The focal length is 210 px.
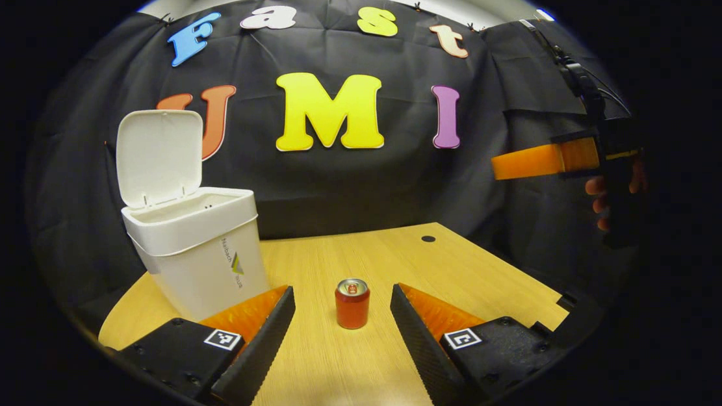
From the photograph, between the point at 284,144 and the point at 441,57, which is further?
the point at 441,57

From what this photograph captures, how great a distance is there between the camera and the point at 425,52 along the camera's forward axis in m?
0.60

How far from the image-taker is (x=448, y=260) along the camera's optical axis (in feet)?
1.74

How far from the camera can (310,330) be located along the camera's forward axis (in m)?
0.30

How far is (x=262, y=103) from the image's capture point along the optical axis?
506 mm

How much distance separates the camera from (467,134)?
71.1cm

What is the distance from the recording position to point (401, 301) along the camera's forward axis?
4.69 inches

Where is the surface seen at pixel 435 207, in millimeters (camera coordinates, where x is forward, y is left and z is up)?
(771, -288, -20)

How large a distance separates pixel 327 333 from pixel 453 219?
2.312 ft

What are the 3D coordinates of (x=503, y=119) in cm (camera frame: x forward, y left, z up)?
(67.4, -62.2, 40.6)

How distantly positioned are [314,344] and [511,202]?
86.4 cm

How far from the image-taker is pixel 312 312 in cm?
34.7

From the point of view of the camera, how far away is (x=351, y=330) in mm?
304

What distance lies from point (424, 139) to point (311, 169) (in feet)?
1.32

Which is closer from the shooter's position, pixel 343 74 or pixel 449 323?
pixel 449 323

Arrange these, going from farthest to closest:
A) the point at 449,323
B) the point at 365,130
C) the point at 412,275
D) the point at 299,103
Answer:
the point at 365,130 > the point at 299,103 > the point at 412,275 > the point at 449,323

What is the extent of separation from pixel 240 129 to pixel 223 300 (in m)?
0.53
